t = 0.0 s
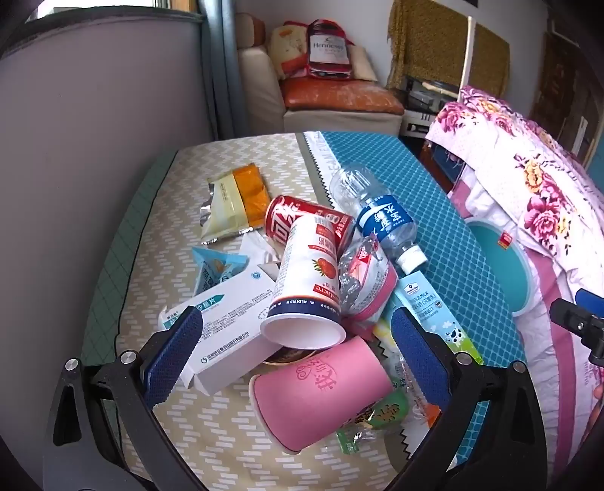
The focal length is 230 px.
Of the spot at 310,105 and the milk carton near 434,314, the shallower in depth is the milk carton near 434,314.
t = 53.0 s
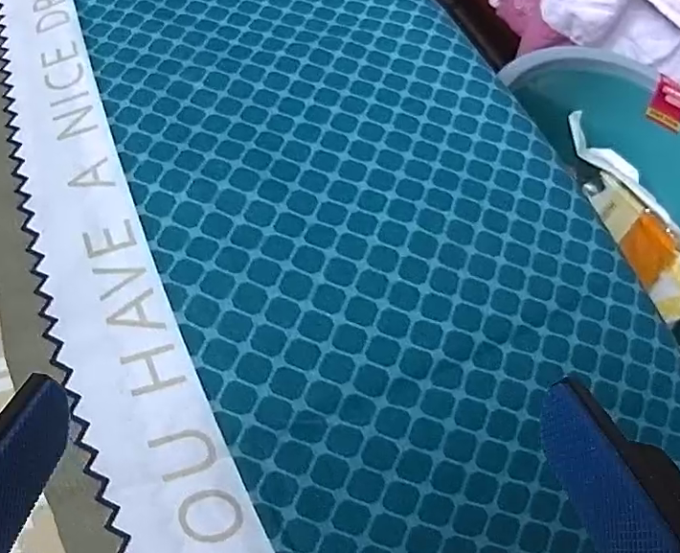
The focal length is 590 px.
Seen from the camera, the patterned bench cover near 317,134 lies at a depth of 244mm.
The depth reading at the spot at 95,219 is 212mm.
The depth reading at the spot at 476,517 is 180mm.
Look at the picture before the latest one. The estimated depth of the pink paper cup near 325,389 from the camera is 124mm.
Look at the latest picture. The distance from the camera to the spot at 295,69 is 260mm.
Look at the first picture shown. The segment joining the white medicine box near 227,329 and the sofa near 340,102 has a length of 1148mm.
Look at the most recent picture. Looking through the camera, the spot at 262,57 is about 261mm away.
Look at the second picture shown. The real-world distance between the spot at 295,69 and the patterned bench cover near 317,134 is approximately 40mm.
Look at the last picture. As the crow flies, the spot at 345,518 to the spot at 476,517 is 44mm.
